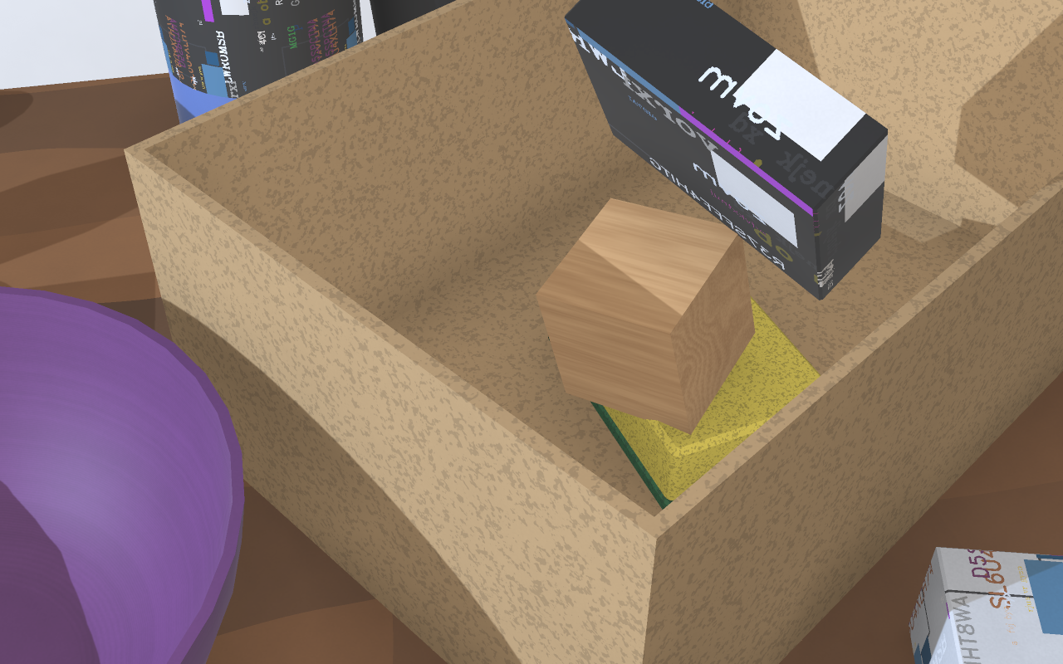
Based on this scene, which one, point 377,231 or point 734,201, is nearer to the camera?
point 734,201

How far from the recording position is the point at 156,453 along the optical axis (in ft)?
1.23

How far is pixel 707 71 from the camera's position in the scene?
31.7 cm

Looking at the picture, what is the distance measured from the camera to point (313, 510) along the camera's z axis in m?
0.39

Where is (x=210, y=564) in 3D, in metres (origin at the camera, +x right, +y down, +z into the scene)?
(-0.089, 0.064, 0.342)

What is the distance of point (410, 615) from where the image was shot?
0.37 m

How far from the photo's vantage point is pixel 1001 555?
34.9cm

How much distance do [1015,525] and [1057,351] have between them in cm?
7.1

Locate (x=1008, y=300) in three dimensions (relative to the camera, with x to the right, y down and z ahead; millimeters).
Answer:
(138, -9, 359)

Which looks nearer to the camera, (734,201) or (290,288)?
(290,288)

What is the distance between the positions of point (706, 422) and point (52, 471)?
0.681 ft

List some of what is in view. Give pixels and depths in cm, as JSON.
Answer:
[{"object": "cube", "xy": [649, 313], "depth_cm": 36.5}]

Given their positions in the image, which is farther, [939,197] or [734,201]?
[939,197]

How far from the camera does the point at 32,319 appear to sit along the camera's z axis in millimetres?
378

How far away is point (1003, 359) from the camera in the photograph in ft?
1.27

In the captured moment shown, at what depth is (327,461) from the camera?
14.11 inches

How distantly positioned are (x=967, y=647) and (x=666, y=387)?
112 mm

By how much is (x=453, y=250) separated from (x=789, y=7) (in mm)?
184
